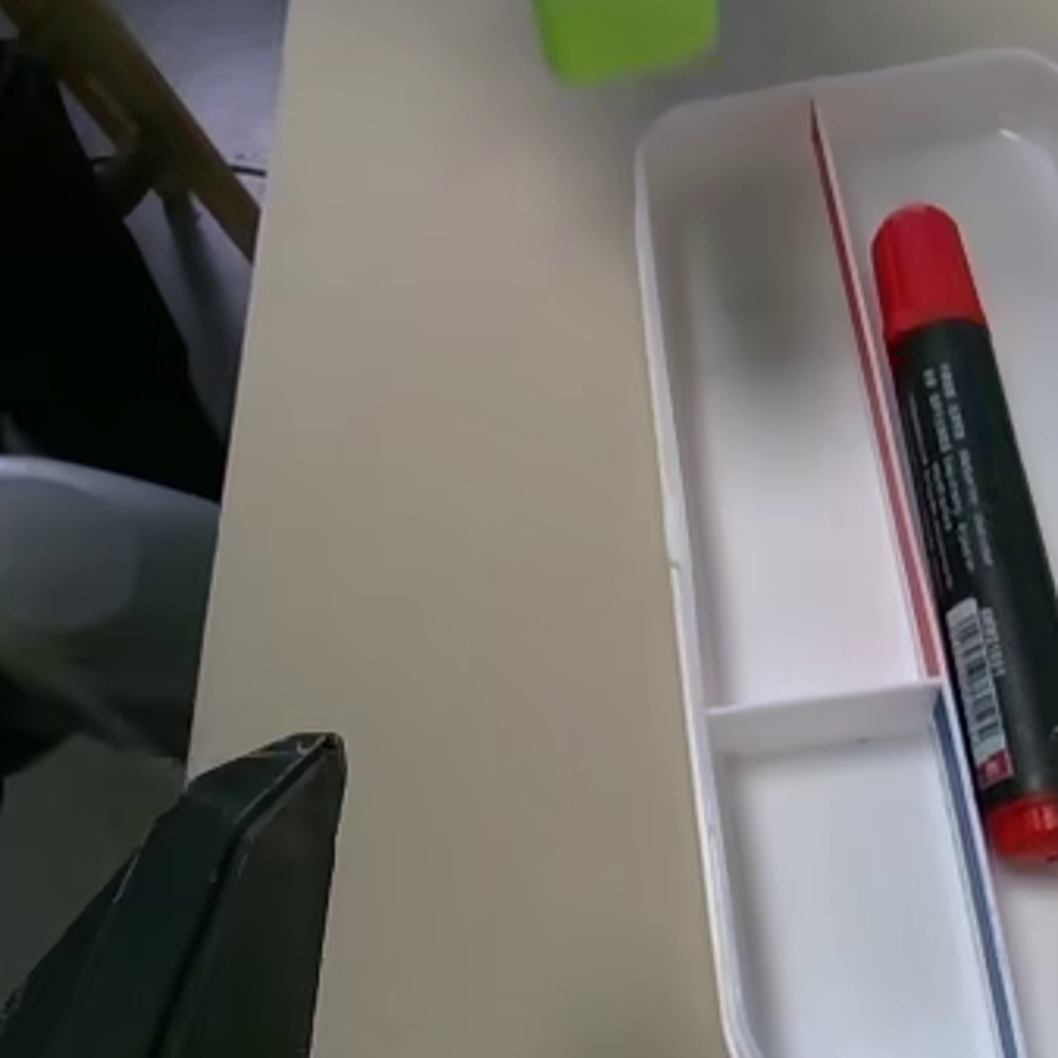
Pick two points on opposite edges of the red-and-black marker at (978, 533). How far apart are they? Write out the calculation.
True size ≈ 1.7 cm
Edges: (924, 545), (1034, 522)
Size in pixels = √((1034 − 924)² + (545 − 522)²) = 112 px
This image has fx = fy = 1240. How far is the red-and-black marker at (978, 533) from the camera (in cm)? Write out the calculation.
Depth = focal length × true size ÷ size in pixels = 1240 × 1.7 ÷ 112 = 18.8 cm
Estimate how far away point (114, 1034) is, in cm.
7.8
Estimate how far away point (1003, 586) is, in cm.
18.4
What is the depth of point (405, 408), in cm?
24.1
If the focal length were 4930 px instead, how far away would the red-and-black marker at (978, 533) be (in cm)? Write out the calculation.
Depth = focal length × true size ÷ size in pixels = 4930 × 1.7 ÷ 112 = 74.8 cm
